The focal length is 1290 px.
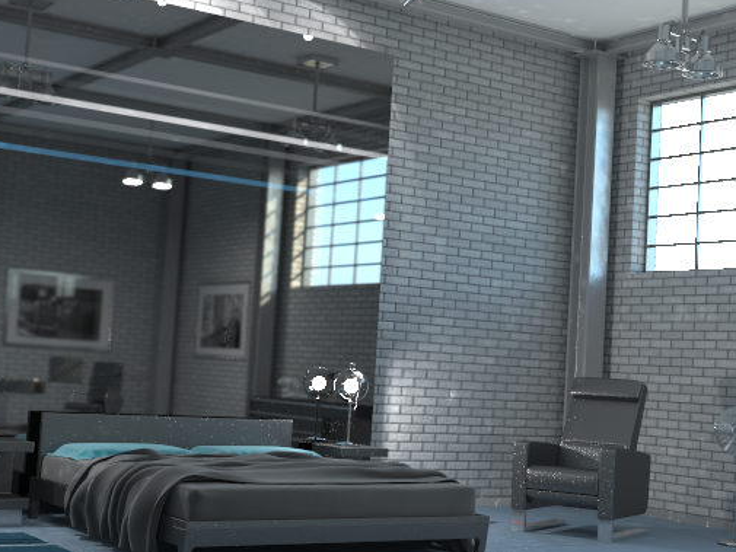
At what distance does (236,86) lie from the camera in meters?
9.25

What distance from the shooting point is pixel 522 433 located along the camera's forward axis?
10820 mm

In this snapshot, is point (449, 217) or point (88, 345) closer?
point (88, 345)

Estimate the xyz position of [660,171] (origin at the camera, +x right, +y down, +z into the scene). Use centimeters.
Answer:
(250, -89, 1096)

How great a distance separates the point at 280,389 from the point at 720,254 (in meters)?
3.73

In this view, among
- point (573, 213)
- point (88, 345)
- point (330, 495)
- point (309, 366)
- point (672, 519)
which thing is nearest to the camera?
point (330, 495)

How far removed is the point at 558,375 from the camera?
11058 mm

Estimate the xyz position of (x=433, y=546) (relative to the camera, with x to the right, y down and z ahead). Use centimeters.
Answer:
(40, 166, 790)

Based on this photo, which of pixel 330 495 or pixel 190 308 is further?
pixel 190 308

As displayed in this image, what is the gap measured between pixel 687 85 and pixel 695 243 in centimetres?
130

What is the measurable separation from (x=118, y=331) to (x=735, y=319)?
465 centimetres

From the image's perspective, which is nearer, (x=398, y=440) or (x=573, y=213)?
(x=398, y=440)

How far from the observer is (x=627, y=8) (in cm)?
1008

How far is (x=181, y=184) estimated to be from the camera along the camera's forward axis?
899cm

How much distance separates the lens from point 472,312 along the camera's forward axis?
34.7ft

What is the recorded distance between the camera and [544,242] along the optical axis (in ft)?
36.1

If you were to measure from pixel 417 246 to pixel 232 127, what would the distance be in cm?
191

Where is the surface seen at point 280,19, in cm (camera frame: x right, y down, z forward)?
(-65, -191, 964)

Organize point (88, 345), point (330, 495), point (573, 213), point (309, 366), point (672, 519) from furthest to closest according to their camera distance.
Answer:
point (573, 213), point (672, 519), point (309, 366), point (88, 345), point (330, 495)

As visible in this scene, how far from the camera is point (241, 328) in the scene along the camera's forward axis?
363 inches

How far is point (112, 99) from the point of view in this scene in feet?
28.6

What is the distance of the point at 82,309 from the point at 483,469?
373 centimetres

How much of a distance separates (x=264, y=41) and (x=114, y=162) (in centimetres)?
149
